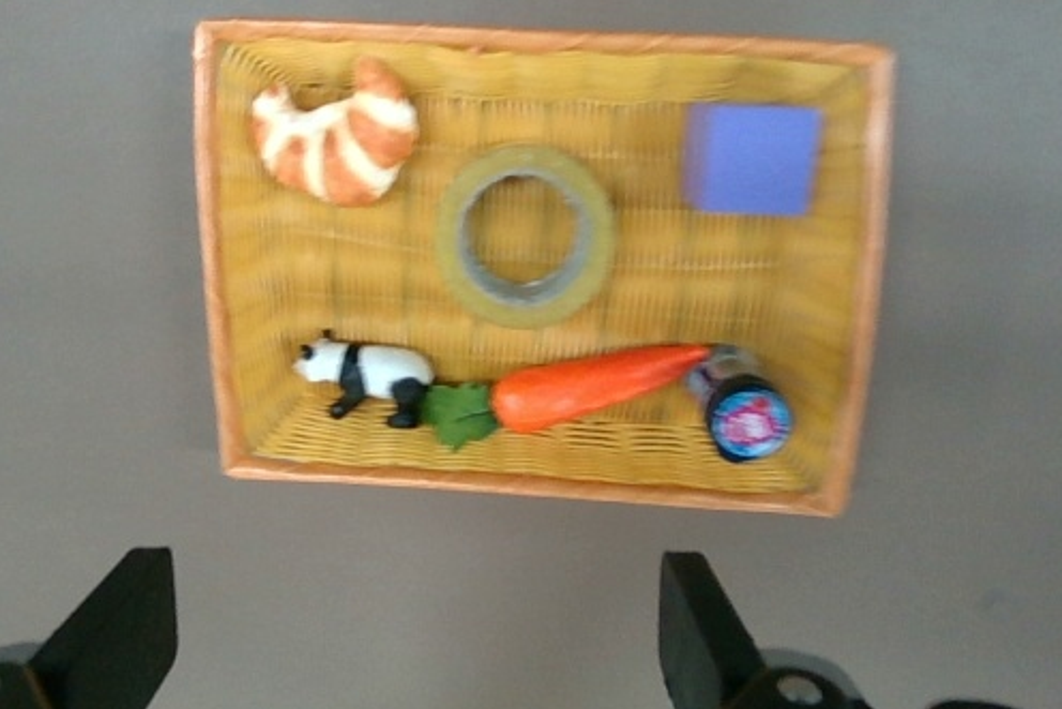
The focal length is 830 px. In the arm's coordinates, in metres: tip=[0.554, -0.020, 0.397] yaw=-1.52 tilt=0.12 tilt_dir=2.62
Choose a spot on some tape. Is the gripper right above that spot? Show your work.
Tape: pixel (517, 305)
Spot straight below the gripper: (493, 267)
Error right in the image ~ 0.016 m
Error up in the image ~ -0.016 m
Image right, in the arm's axes = (cos(yaw), sin(yaw)) = (cos(-1.52), sin(-1.52)) = (0.051, -0.999)
Image up, in the arm's axes = (-sin(yaw), cos(yaw)) = (0.999, 0.051)
Move = error right * image right + error up * image up = 0.016 * (0.051, -0.999) + (-0.016) * (0.999, 0.051) = (-0.015, -0.017) m
Goal = tip + move = (0.554, -0.020) + (-0.015, -0.017) = (0.539, -0.037) m
Distance to move = sqrt((-0.015)**2 + (-0.017)**2) = 0.023 m
Lined up (within 0.02 m)? 0.023 >= 0.02, so no
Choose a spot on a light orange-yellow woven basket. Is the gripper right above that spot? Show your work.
Light orange-yellow woven basket: pixel (784, 288)
Spot straight below the gripper: (493, 267)
Error right in the image ~ 0.191 m
Error up in the image ~ -0.013 m
Image right, in the arm's axes = (cos(yaw), sin(yaw)) = (cos(-1.52), sin(-1.52)) = (0.051, -0.999)
Image up, in the arm's axes = (-sin(yaw), cos(yaw)) = (0.999, 0.051)
Move = error right * image right + error up * image up = 0.191 * (0.051, -0.999) + (-0.013) * (0.999, 0.051) = (-0.003, -0.191) m
Goal = tip + move = (0.554, -0.020) + (-0.003, -0.191) = (0.551, -0.211) m
Distance to move = sqrt((-0.003)**2 + (-0.191)**2) = 0.191 m
Lined up (within 0.02 m)? 0.191 >= 0.02, so no
